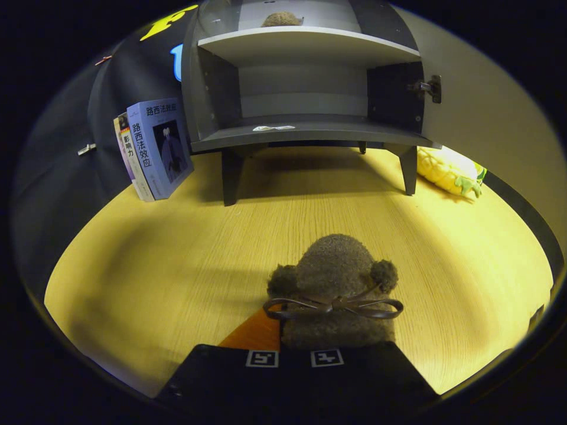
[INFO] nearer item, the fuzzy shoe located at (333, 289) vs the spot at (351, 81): fuzzy shoe located at (333, 289)
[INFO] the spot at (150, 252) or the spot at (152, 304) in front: spot at (152, 304)
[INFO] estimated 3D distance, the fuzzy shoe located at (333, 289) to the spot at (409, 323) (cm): 11.7
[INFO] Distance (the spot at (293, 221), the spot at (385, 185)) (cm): 22.7
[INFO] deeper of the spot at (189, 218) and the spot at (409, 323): spot at (189, 218)
